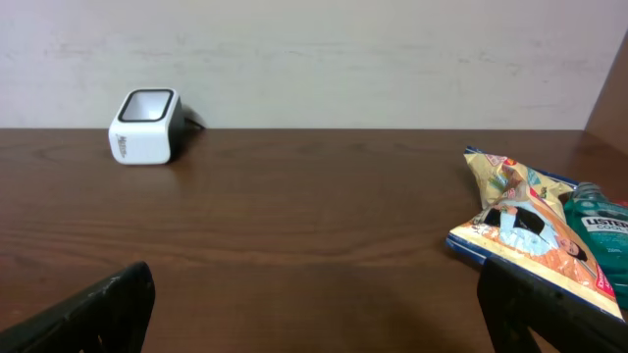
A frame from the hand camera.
The teal bottle right of the gripper?
(A) Yes
(B) No
A
How far does the hand need to go straight ahead to be even with the teal bottle?
(A) 1.49 m
(B) 0.79 m
(C) 0.42 m
(D) 0.22 m
D
